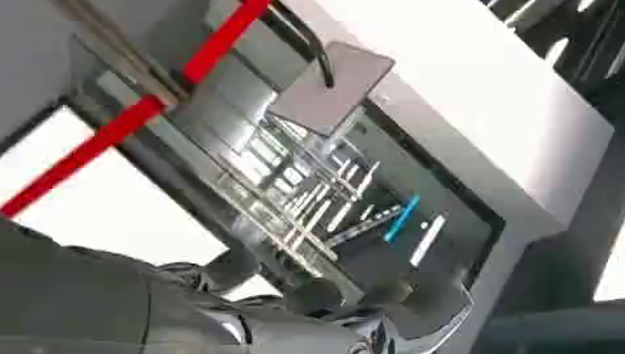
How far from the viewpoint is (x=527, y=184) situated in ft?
10.88

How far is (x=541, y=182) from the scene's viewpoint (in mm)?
3334

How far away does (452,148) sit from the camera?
3.50 m

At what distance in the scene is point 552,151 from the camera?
3390 millimetres

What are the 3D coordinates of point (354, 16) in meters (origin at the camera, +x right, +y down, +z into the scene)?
(0.252, -0.960, 3.331)

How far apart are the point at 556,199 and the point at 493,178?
380mm

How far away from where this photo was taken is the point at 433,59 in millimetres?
3363

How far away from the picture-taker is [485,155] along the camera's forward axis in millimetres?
3309

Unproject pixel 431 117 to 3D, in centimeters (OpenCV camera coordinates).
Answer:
(72.3, -36.3, 339.7)

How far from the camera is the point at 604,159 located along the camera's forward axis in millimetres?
3440

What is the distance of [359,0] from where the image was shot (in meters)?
3.36

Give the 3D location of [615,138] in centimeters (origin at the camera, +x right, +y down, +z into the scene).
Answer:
(191.0, -24.5, 349.6)

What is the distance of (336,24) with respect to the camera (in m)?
3.37
